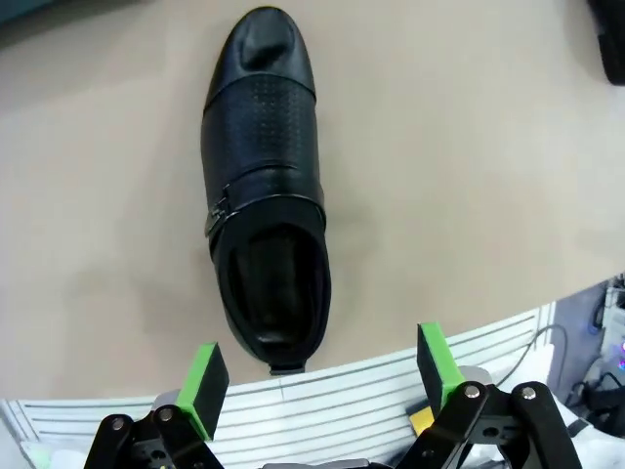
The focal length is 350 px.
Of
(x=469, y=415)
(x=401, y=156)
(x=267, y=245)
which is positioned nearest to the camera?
(x=469, y=415)

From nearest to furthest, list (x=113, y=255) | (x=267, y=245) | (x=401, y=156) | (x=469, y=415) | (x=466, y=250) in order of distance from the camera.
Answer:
(x=469, y=415), (x=267, y=245), (x=113, y=255), (x=401, y=156), (x=466, y=250)

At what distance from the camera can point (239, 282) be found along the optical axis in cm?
22.3

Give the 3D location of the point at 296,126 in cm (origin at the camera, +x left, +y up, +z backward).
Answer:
(1.1, 7.8, -23.4)

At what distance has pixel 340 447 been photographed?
543mm

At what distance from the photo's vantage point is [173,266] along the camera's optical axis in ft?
0.954

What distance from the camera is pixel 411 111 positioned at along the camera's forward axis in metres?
0.304

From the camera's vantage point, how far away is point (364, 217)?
31.5 centimetres

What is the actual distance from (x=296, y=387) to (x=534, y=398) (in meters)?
0.454

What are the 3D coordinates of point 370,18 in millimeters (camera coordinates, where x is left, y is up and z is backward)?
(-53, 204, -279)

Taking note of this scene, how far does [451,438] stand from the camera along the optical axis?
8.0 centimetres

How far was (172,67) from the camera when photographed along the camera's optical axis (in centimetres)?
25.7

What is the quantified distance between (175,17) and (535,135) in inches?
15.31

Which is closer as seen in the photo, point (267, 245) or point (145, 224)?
point (267, 245)

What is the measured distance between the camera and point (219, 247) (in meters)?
0.217

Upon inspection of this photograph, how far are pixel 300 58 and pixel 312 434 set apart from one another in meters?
0.536

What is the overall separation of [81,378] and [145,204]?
0.200 meters

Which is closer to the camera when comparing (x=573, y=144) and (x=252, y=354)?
(x=252, y=354)

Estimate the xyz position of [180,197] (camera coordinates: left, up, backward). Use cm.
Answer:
(11.1, 3.5, -28.1)

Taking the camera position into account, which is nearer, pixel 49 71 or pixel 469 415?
pixel 469 415

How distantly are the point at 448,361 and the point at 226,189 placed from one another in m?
0.167

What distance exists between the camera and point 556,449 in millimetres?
65

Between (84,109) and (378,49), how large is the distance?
10.49 inches
